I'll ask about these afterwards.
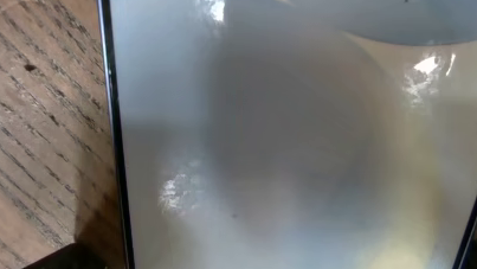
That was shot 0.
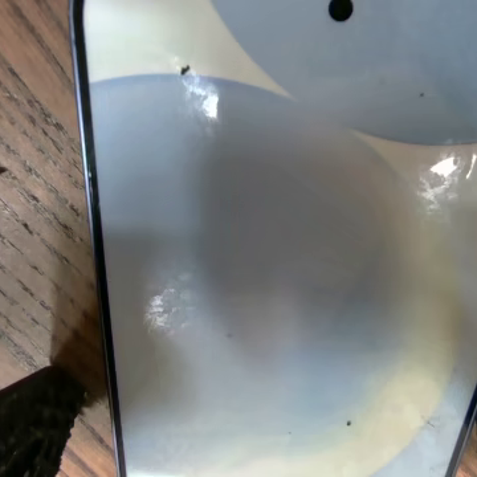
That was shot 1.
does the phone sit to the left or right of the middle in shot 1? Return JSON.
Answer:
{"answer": "right"}
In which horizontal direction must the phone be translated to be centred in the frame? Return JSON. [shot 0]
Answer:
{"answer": "left"}
